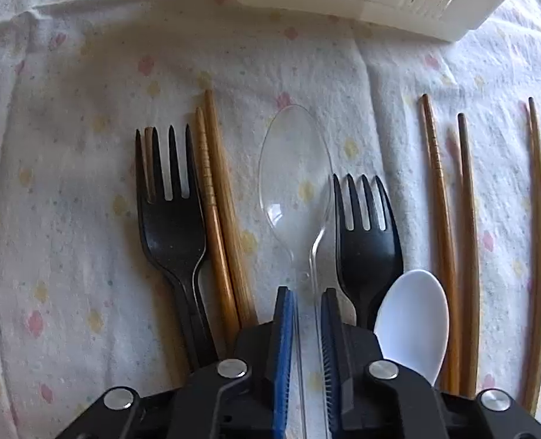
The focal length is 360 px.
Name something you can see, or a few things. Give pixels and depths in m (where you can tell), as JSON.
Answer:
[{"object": "flowered tablecloth", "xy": [13, 178], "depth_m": 0.133}, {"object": "clear plastic spoon", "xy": [293, 173]}, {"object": "white spoon", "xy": [411, 320], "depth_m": 0.128}]

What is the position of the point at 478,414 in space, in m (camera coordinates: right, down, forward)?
(0.043, 0.042, 0.060)

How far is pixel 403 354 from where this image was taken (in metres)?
0.13

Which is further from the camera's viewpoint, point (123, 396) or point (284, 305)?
point (284, 305)

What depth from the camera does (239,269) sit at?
0.13m

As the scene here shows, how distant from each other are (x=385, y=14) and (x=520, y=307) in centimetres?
16.3

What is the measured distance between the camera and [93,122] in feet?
0.47

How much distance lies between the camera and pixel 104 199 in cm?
13.6

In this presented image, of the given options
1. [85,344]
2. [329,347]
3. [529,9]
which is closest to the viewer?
[329,347]

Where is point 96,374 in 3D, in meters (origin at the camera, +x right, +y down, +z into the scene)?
(-0.070, 0.061, 0.123)

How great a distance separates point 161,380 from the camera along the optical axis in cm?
12.5

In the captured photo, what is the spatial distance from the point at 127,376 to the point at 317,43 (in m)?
0.17

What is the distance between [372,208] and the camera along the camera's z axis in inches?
5.65

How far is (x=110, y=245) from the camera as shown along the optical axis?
0.13 metres

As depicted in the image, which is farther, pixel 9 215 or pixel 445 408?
pixel 9 215

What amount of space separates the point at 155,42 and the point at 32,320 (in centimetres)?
13.6

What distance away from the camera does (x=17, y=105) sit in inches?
5.51

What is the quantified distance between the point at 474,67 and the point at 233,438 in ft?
0.68
